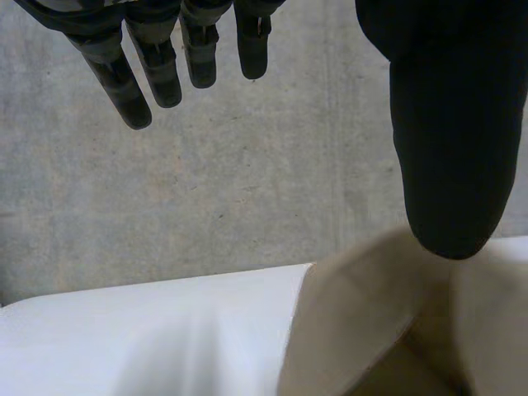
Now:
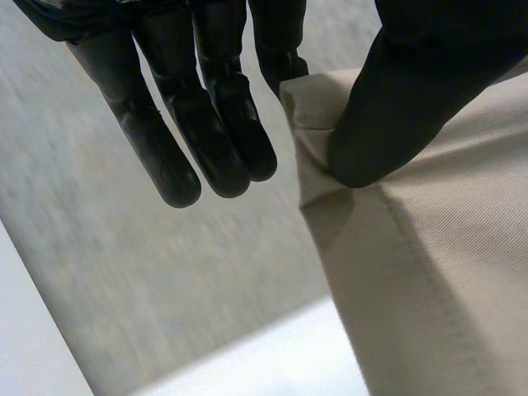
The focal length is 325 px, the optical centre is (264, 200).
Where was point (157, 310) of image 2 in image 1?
[97, 213]
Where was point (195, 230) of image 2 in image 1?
[168, 140]
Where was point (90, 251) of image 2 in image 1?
[43, 121]
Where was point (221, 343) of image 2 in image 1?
[155, 273]
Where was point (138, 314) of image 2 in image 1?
[74, 210]
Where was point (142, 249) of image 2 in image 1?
[102, 140]
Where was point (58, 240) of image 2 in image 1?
[10, 95]
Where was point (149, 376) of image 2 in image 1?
[65, 282]
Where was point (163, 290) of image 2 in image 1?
[111, 193]
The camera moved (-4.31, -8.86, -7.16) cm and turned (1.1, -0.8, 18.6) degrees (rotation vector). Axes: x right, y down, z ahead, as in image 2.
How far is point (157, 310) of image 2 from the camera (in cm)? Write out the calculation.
In image 1: (97, 213)
Lens distortion: small
Without the rotation = (97, 213) rotated by (-1.1, 0.8, -18.6) degrees = (116, 271)
Shift in x = 116 − 157 = -41 px
Pixels from centre = 116 − 264 = -148 px
Depth = (focal length × move right − pixels from centre × move ahead) / shift = (325 × (-4.31) − (-148) × (-7.16)) / (-41) = (-1400.75 − 1059.68) / (-41) = -2460.43 / (-41) = 60.0 cm
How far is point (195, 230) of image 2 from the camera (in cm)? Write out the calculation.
In image 1: (168, 140)
Lens distortion: small
Without the rotation = (168, 140) rotated by (-1.1, 0.8, -18.6) degrees = (160, 179)
Shift in y = 179 − 230 = -51 px
Pixels from centre = 179 − 200 = -21 px
Depth = (focal length × move down − pixels from centre × move ahead) / shift = (325 × (-8.86) − (-21) × (-7.16)) / (-51) = (-2879.5 − 150.36) / (-51) = -3029.86 / (-51) = 59.4 cm
